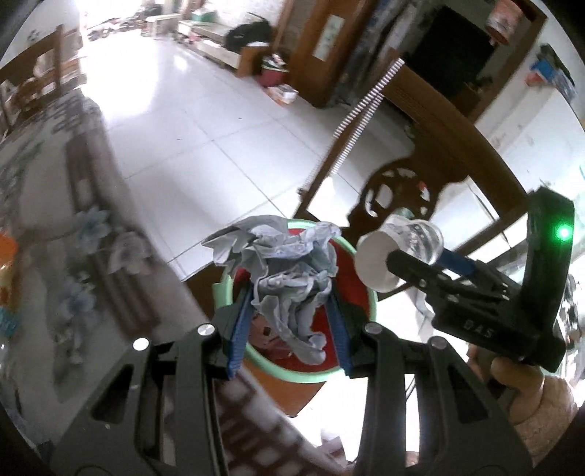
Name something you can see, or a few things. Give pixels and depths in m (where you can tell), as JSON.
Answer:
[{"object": "white cup", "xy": [376, 261], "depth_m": 0.170}, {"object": "crumpled grey-blue paper wad", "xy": [289, 263], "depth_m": 0.124}, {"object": "flowered cloth", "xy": [83, 256]}]

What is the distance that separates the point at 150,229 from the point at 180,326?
0.96 metres

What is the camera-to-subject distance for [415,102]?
326 millimetres

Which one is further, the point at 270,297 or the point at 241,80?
the point at 241,80

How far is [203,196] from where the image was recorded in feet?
3.70

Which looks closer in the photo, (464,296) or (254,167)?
(464,296)

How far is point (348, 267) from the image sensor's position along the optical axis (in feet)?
1.28

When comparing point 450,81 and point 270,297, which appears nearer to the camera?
point 270,297

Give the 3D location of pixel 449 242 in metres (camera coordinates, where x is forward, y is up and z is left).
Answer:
(1.200, -0.084, -1.031)

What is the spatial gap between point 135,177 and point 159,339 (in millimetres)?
1243

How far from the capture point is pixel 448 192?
1176 millimetres

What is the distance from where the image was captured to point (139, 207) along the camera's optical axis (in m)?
0.97

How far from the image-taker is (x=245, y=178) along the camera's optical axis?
1.28 metres

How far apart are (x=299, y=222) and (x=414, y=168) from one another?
266 mm

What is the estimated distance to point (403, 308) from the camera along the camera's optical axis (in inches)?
46.29

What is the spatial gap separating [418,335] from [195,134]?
1.95 meters

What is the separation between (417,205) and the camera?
42.9cm

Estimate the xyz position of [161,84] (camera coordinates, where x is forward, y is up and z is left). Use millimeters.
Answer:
(1584, 1423, 1268)
